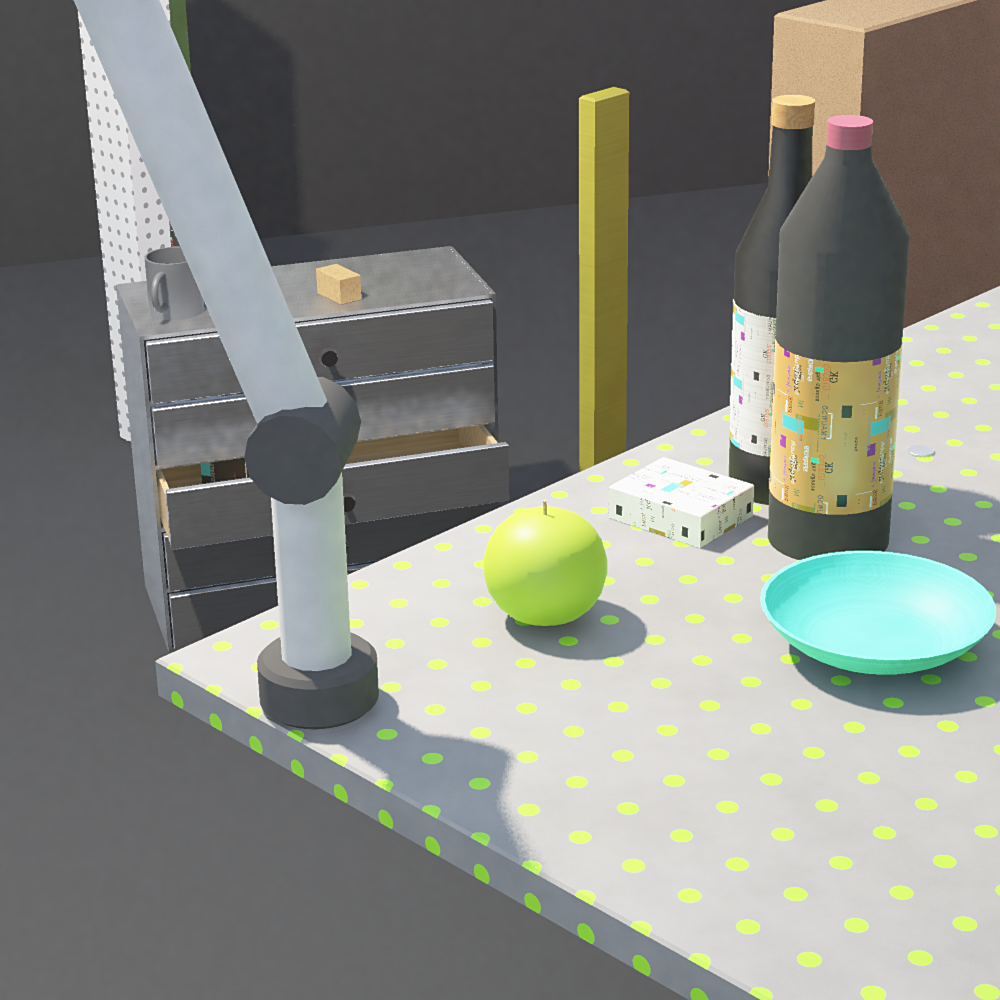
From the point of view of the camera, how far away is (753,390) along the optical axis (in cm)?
159.9

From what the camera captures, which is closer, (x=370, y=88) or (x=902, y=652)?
(x=902, y=652)

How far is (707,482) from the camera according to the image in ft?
5.271

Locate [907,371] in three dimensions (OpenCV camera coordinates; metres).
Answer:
(0.353, -0.111, 1.870)

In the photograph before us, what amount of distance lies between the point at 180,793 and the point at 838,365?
63.01 inches

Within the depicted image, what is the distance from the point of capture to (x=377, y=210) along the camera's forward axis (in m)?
5.023

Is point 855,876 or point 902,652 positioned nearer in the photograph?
point 855,876

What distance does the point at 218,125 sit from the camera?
482.9cm

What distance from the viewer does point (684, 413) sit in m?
3.992

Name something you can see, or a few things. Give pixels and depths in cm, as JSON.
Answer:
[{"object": "coin", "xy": [920, 451], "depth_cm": 171.1}, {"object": "bowl", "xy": [877, 611], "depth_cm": 146.6}]

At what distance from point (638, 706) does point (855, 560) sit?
0.708ft

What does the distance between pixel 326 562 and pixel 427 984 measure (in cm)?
127.8

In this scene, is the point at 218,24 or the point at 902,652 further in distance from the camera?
the point at 218,24

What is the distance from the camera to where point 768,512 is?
1619mm

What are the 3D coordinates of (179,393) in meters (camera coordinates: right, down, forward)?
(-0.449, -0.149, 3.029)

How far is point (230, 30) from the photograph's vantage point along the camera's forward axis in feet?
15.589

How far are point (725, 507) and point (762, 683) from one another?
8.66 inches

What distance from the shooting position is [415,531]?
323.0 cm
